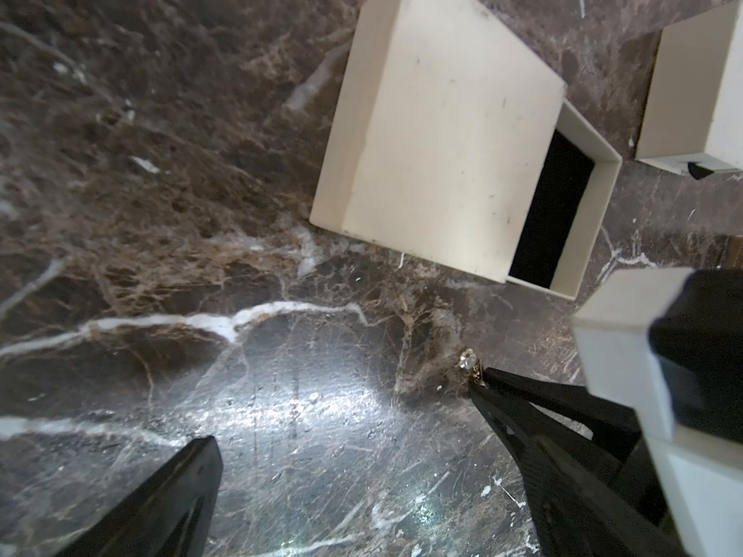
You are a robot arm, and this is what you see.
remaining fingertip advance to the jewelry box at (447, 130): 0.051 m
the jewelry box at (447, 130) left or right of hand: Right
